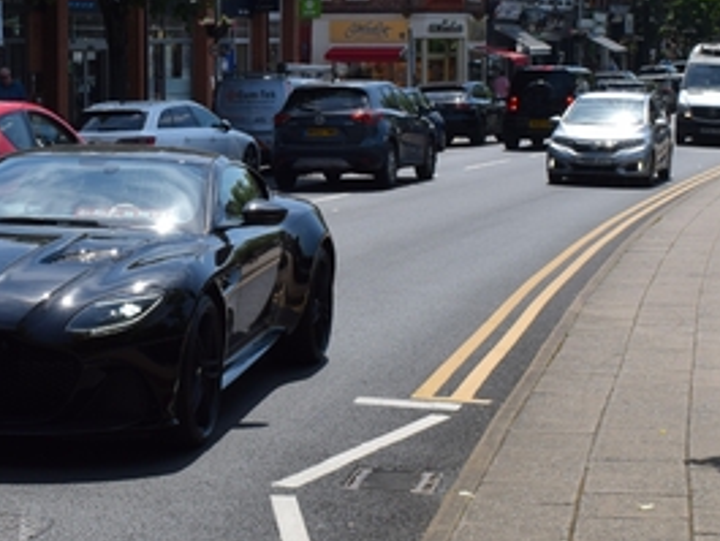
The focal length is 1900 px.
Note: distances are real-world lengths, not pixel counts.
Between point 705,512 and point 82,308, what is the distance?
2.90 meters

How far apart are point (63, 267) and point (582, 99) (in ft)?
92.7

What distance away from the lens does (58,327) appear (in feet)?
28.1

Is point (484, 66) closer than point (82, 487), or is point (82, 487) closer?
point (82, 487)

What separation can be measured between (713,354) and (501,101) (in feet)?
154

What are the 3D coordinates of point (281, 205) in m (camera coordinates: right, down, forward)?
(-0.48, -0.40, 11.61)

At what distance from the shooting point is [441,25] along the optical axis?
7441 centimetres

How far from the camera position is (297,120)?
31850mm

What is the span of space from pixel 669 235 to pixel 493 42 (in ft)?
190

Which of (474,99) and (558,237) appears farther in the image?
(474,99)

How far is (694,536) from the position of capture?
7.55 metres

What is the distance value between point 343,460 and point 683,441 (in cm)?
171

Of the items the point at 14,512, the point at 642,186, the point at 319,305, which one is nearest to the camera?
the point at 14,512

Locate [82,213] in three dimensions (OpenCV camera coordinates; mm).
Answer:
(-1498, -309, 10188)

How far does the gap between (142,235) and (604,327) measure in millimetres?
5401

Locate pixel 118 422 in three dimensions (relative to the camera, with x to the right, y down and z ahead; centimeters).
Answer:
(-112, 70, 871)

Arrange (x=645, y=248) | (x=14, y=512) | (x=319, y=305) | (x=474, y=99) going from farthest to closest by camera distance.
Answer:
(x=474, y=99)
(x=645, y=248)
(x=319, y=305)
(x=14, y=512)

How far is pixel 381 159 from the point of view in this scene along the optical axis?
103ft

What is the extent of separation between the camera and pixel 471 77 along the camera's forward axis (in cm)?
7754

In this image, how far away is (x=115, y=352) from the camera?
863cm

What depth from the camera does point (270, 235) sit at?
11053mm

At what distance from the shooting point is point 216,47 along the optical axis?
171ft

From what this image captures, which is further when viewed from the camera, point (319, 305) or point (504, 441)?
point (319, 305)
